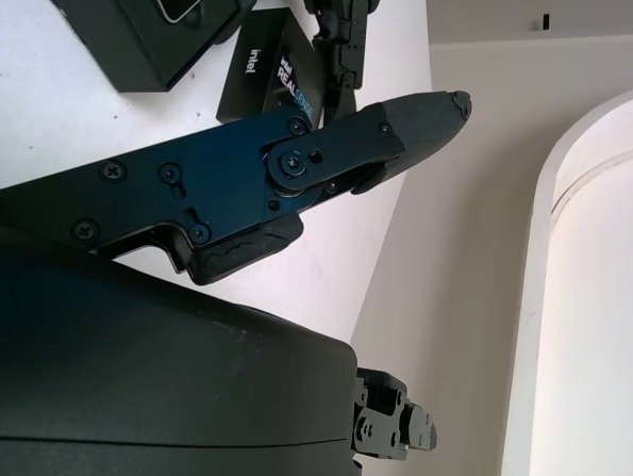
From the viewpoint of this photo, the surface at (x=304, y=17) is 412 millimetres away.
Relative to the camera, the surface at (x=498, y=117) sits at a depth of 1245 millimetres.
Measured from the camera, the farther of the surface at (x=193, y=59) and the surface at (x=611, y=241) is the surface at (x=611, y=241).
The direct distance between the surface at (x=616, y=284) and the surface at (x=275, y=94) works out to 824 millimetres.
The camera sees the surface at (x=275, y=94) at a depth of 321 millimetres.
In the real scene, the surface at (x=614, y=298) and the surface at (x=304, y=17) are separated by 783 millimetres, point to point.
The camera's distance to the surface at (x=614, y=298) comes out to 797 millimetres.
